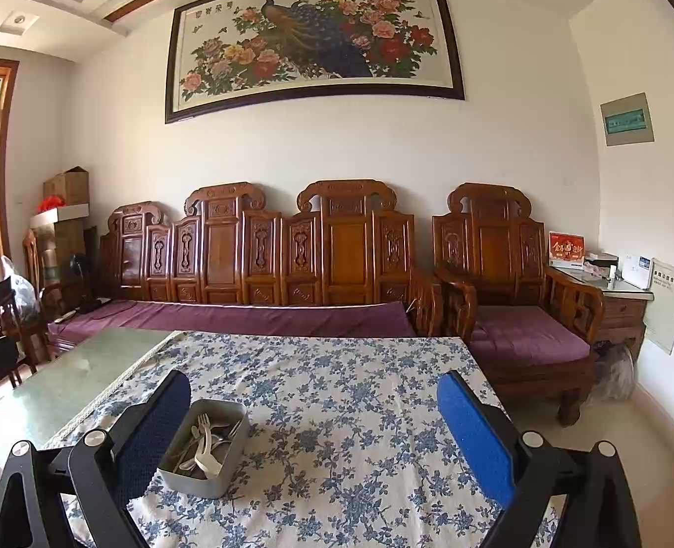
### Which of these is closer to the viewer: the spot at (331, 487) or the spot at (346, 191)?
the spot at (331, 487)

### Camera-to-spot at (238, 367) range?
0.77 m

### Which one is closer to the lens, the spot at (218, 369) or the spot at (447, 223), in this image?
the spot at (218, 369)

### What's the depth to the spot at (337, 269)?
1.59 m

